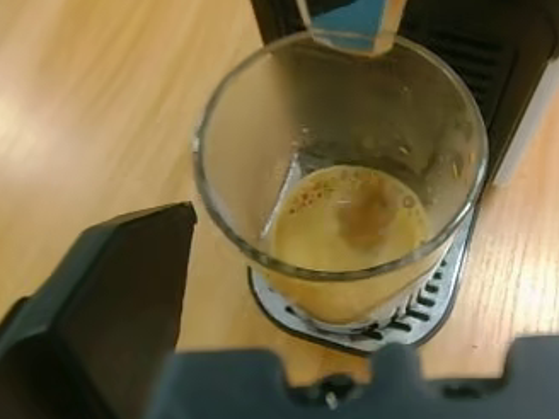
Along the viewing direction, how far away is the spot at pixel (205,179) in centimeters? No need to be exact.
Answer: 13 centimeters
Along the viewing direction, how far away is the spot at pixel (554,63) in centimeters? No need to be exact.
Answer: 13 centimeters
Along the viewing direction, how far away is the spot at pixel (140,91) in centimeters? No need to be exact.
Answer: 28 centimeters
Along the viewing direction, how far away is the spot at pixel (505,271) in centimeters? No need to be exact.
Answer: 21 centimeters
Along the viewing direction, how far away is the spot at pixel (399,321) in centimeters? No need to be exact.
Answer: 19 centimeters
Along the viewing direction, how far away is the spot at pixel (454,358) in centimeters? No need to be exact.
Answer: 20 centimeters
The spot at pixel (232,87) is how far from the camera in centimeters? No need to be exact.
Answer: 14 centimeters
